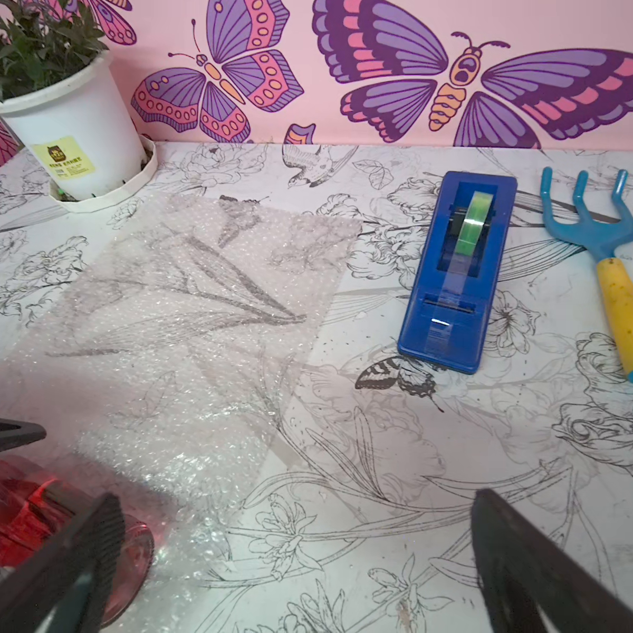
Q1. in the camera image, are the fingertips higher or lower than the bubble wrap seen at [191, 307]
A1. Lower.

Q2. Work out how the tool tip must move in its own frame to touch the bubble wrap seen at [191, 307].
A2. Left 0.110 metres, down 0.073 metres, forward 0.267 metres.

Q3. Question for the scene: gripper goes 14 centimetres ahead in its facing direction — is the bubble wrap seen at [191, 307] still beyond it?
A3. Yes.

